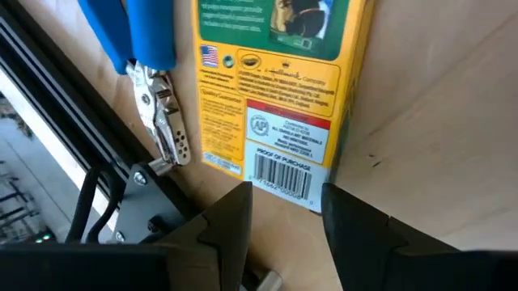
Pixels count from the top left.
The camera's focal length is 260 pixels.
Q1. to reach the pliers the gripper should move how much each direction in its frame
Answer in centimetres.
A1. Left 6.7 cm, then up 4.9 cm, then forward 4.4 cm

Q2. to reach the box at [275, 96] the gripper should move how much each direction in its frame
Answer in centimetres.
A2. Left 0.5 cm, then up 3.9 cm, then forward 0.6 cm

